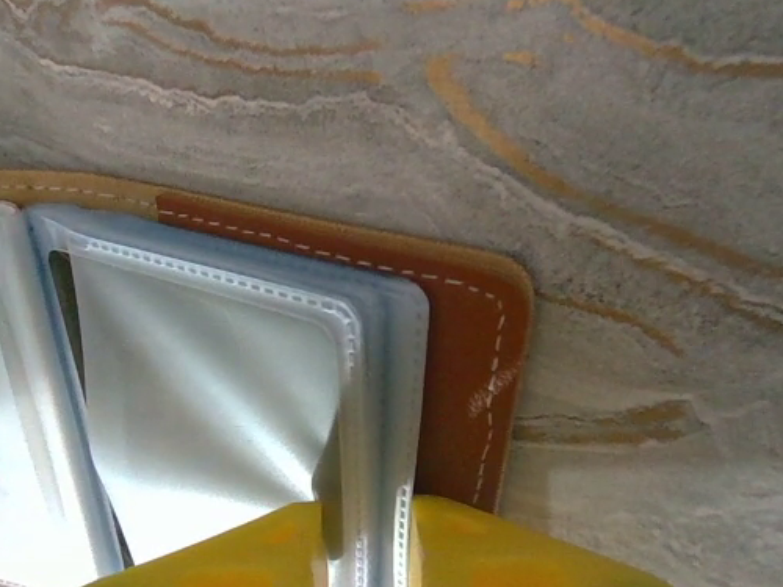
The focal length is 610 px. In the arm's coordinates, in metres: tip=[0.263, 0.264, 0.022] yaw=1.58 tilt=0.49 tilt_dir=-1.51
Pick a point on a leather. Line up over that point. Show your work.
Leather: at (462, 367)
Going straight down, the gripper lands at: (369, 528)
Error right in the image: about 0.011 m
Error up in the image: about 0.030 m
Image right, in the arm's axes = (cos(yaw), sin(yaw)) = (cos(1.58), sin(1.58)) = (-0.009, 1.000)
Image up, in the arm's axes = (-sin(yaw), cos(yaw)) = (-1.000, -0.009)
Move = error right * image right + error up * image up = 0.011 * (-0.009, 1.000) + 0.030 * (-1.000, -0.009) = (-0.030, 0.011) m
Goal = tip + move = (0.263, 0.264) + (-0.030, 0.011) = (0.233, 0.275) m
Length of the move = sqrt((-0.030)^2 + 0.011^2) = 0.032 m
Lined up already (within 0.02 m)? 0.032 >= 0.02, so no
